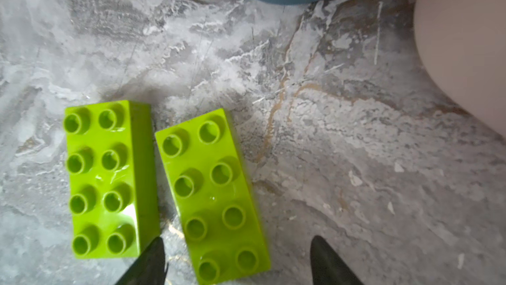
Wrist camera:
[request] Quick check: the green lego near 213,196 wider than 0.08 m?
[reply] No.
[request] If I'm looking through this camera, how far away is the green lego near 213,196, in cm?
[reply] About 9 cm.
